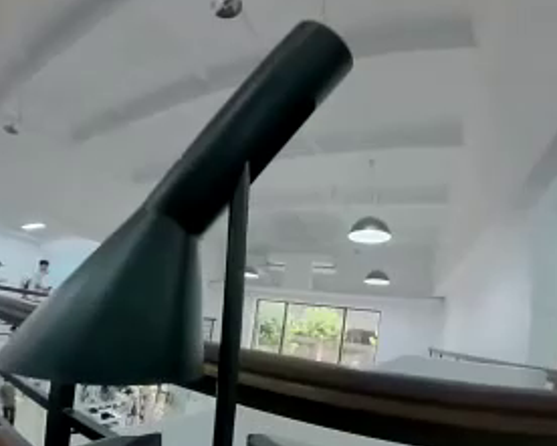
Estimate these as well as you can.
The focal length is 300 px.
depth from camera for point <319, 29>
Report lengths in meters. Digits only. 0.19
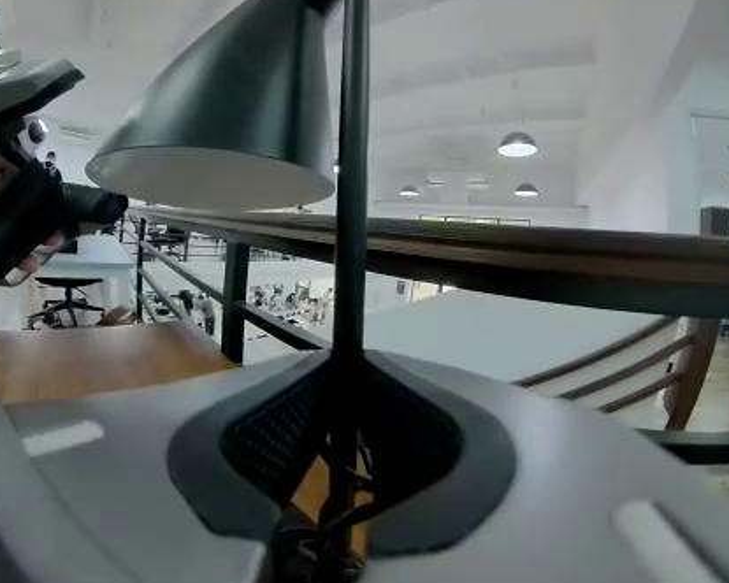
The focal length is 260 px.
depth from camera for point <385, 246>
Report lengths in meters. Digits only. 0.33
